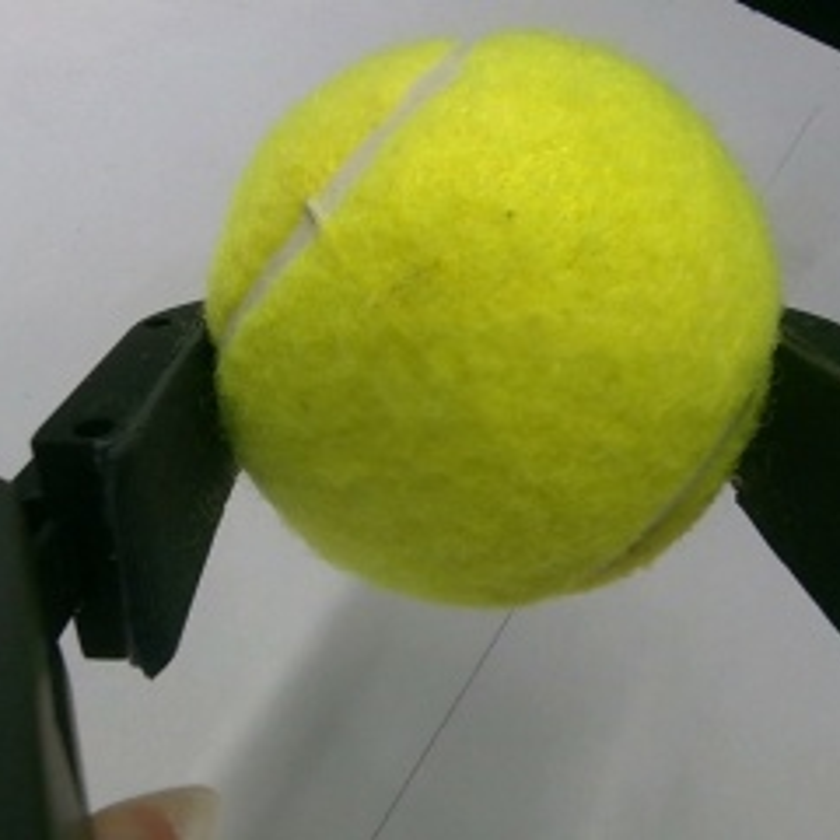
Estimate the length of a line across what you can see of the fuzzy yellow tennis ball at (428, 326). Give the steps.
Actual size ≈ 6.4 cm
Opposite edges: (214, 346), (778, 294)
Size in pixels = sqrt((778 - 214)^2 + (346 - 294)^2) = 566 px
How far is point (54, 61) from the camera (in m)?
0.264
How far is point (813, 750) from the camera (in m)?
0.177
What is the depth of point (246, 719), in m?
0.157
